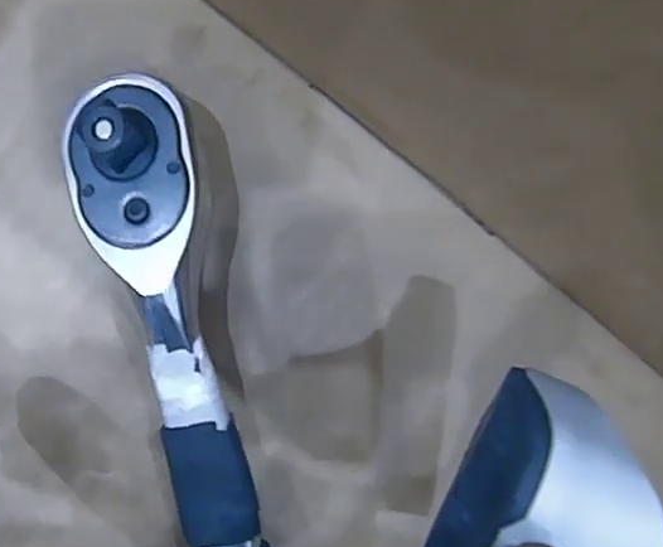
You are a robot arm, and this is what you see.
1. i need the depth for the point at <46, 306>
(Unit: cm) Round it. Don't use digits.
fifteen centimetres
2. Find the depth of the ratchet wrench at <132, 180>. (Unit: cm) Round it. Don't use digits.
thirteen centimetres
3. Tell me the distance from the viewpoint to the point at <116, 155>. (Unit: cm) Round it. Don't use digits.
twelve centimetres
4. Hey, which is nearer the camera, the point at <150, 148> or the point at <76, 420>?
the point at <150, 148>
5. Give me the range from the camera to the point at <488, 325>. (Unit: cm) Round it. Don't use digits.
seventeen centimetres
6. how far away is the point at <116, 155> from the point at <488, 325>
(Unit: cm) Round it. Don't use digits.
ten centimetres
